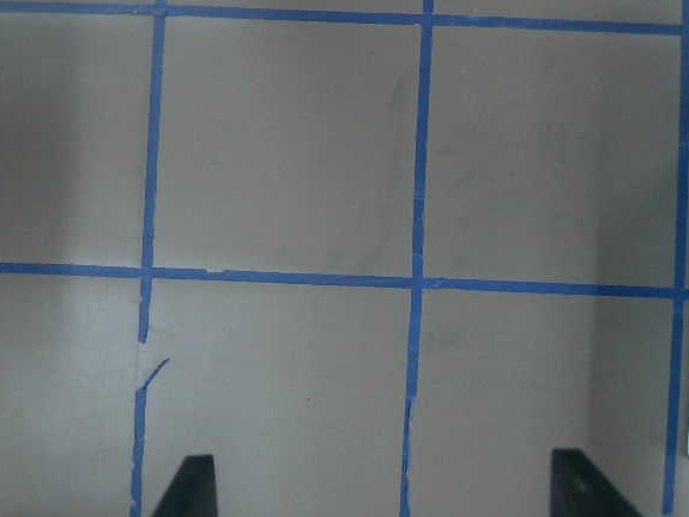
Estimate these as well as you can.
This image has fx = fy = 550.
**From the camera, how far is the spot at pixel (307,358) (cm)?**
49.9 centimeters.

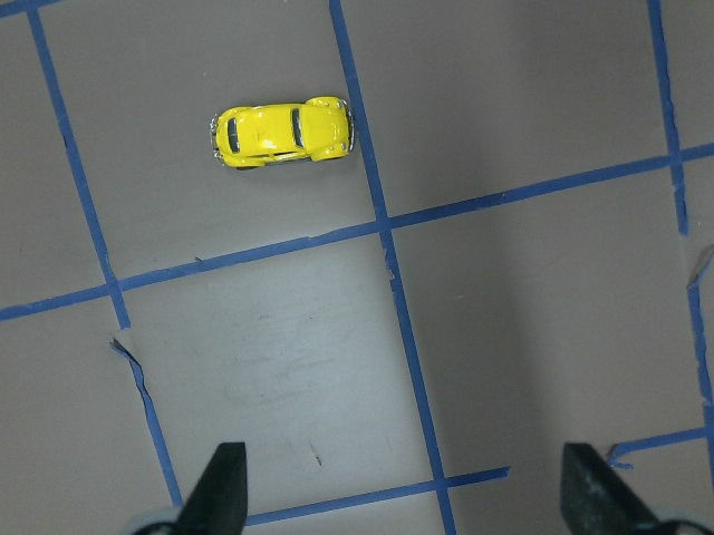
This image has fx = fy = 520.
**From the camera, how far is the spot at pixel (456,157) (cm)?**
42.3 centimeters.

